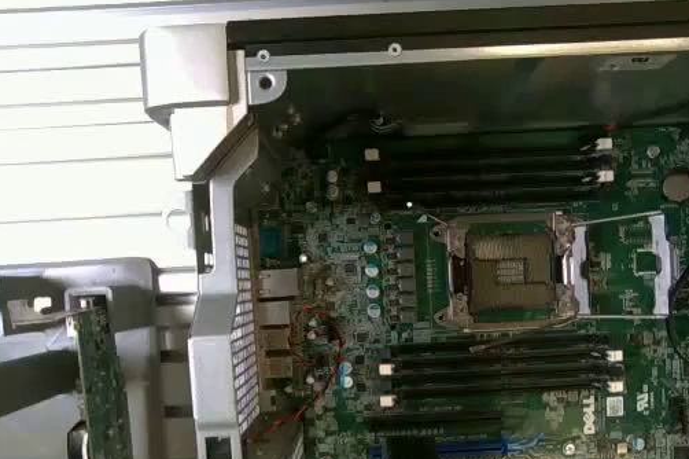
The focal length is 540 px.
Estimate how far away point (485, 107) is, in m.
0.306
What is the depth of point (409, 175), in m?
0.355
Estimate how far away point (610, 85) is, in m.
0.279
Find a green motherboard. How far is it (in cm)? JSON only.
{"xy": [614, 434], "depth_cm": 36.6}
